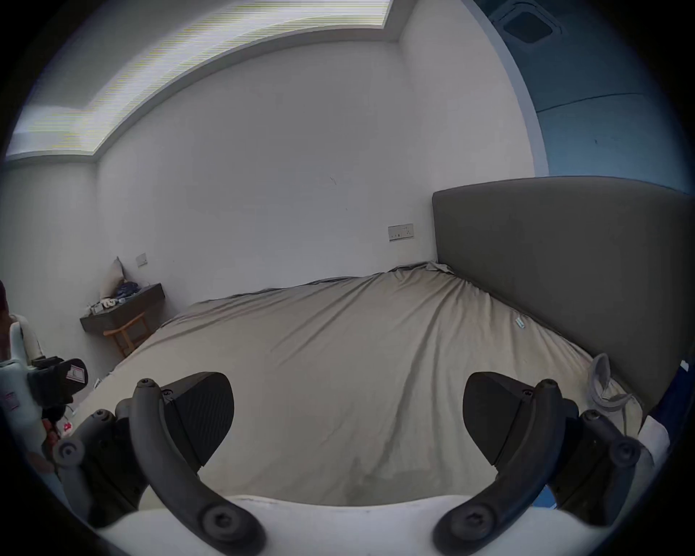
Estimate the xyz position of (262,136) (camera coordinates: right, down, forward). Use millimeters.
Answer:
(-562, -942, 1083)

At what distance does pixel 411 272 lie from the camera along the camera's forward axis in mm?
1313

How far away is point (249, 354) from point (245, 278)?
0.811 m

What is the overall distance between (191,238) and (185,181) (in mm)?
446

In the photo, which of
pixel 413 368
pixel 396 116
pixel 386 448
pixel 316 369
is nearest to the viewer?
pixel 386 448

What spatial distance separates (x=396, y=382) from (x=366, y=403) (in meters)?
0.100

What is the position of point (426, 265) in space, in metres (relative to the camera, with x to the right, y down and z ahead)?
(0.548, -0.090, 1.356)

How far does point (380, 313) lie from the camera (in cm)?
86.3

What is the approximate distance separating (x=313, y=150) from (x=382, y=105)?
1.911 ft

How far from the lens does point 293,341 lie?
755mm

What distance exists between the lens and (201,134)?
3.316ft

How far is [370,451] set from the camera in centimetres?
31.4

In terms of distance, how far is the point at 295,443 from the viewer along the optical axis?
34.5 cm

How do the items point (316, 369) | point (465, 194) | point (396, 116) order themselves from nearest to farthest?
point (316, 369) → point (465, 194) → point (396, 116)

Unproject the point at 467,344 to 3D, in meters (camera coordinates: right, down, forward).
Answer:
(0.376, 0.208, 0.556)

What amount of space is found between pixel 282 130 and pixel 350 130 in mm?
447

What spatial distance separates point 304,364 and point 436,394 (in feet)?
1.335

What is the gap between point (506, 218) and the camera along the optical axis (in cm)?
62.0

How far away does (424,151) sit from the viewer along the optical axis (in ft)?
3.839

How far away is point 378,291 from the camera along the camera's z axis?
3.572ft

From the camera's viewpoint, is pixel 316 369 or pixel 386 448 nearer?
pixel 386 448

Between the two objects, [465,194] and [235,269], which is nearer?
[465,194]
